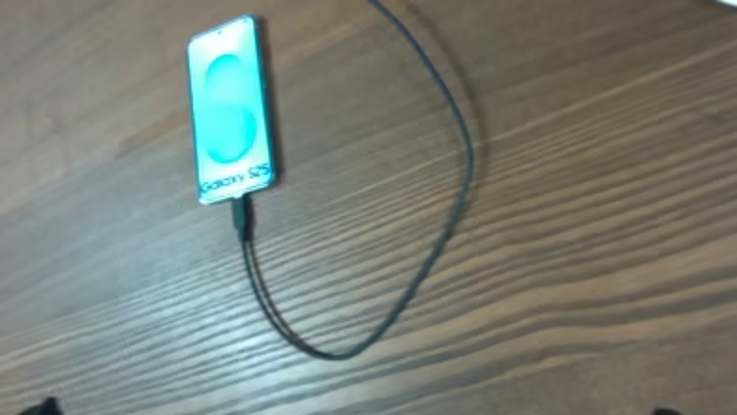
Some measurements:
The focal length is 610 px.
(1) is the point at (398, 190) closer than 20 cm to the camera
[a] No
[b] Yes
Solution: [a]
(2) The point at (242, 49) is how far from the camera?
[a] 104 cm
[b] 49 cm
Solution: [b]
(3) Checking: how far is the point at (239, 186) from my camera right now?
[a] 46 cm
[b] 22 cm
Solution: [a]
